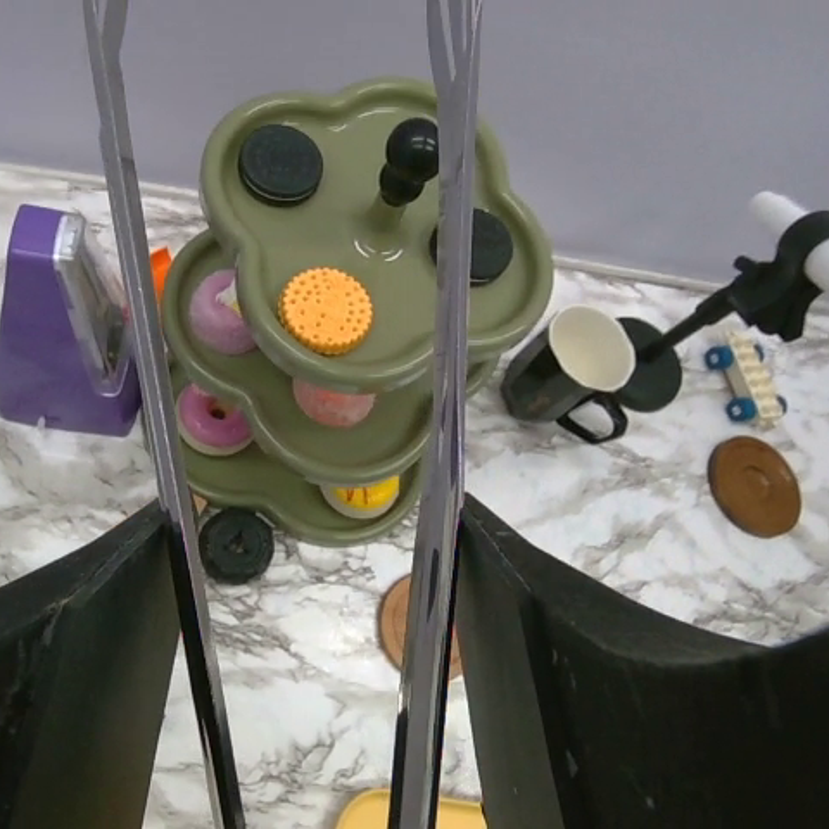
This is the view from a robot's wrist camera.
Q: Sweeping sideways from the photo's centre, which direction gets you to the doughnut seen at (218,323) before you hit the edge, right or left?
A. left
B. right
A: A. left
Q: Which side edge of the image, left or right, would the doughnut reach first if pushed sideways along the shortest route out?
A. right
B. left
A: B. left
